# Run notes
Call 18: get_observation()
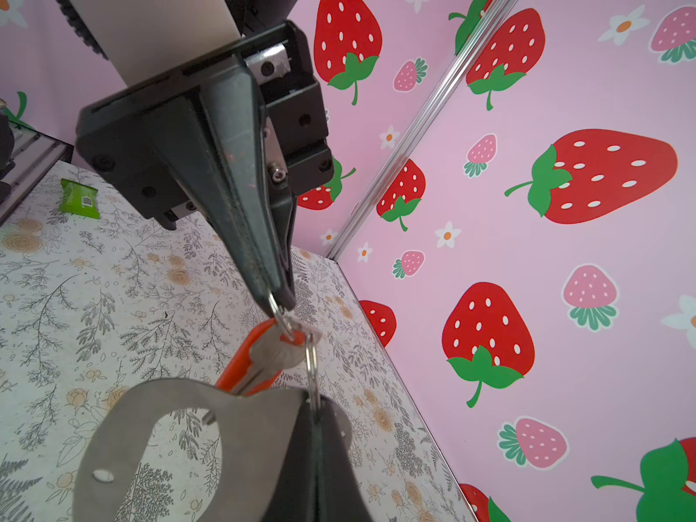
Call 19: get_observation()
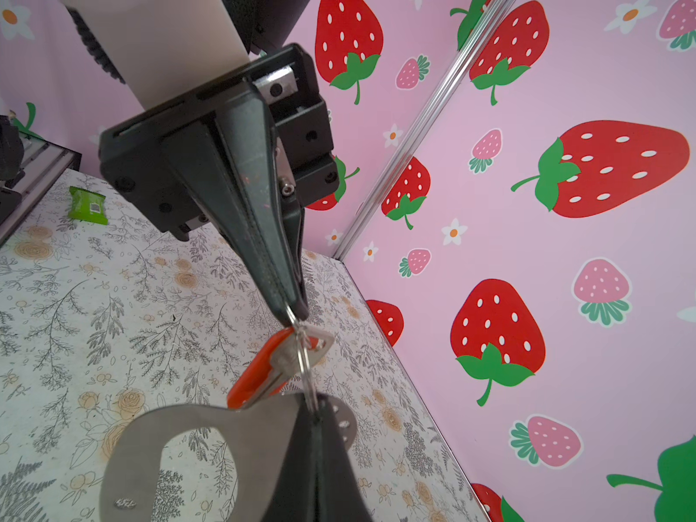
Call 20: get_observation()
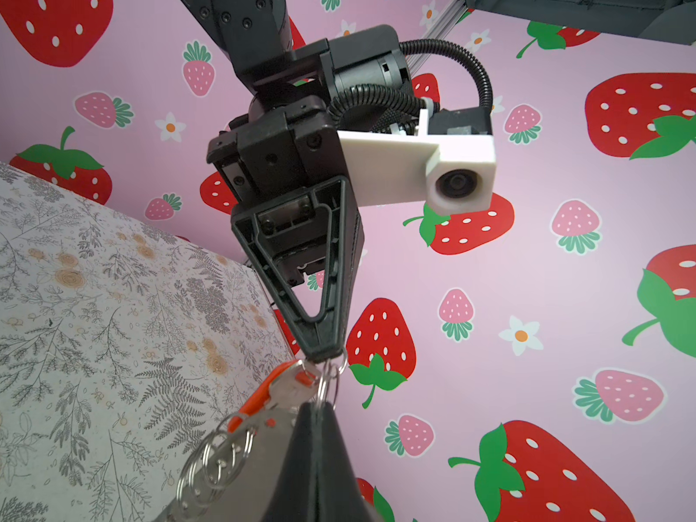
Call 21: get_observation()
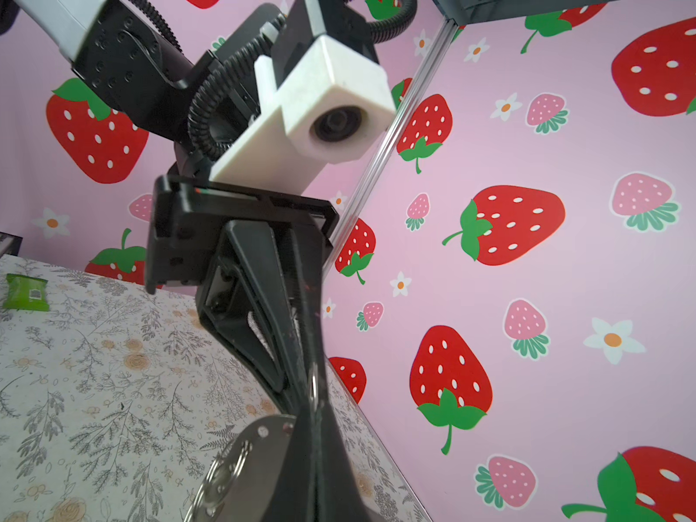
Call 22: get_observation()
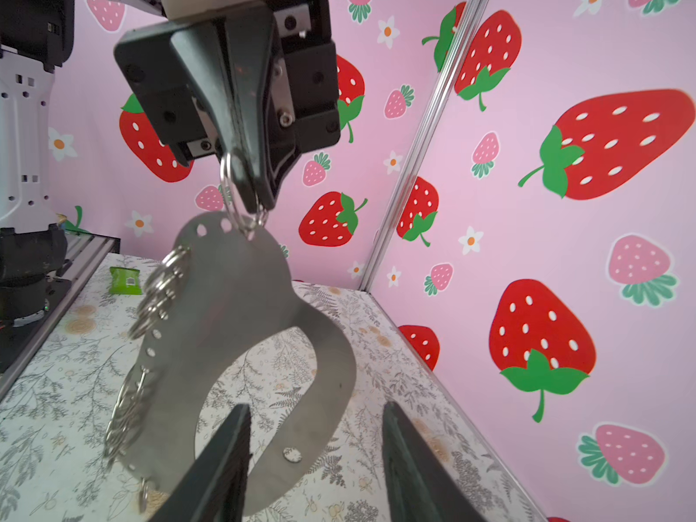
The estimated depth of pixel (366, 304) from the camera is 881 mm.
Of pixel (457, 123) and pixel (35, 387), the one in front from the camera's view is pixel (35, 387).
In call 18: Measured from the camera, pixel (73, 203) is 435 mm away.
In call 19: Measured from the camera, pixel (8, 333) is 277 mm away.
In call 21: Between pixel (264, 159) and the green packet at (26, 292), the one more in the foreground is pixel (264, 159).
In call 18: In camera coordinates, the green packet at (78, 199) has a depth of 452 mm.
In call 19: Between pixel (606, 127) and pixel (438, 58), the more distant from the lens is pixel (438, 58).
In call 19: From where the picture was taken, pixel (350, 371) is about 572 mm away.
